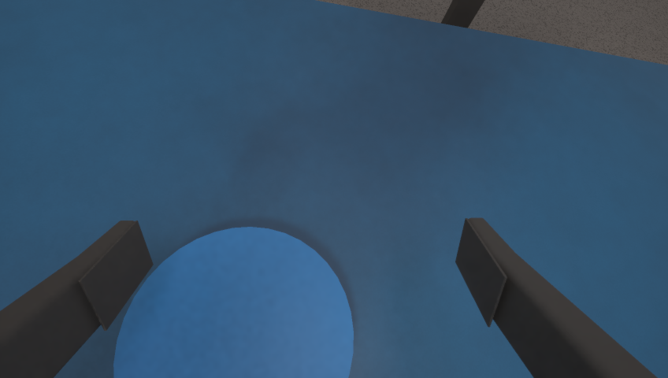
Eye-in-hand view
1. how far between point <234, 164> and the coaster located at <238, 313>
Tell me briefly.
They're about 7.6 centimetres apart.
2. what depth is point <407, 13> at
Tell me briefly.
161.2 centimetres or so.
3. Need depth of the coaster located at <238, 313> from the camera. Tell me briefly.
It's about 13.9 centimetres away.
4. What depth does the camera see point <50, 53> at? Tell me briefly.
Maybe 18.3 centimetres.
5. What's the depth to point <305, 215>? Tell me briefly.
Depth: 16.7 centimetres.
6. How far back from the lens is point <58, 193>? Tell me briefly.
Depth: 15.1 centimetres.
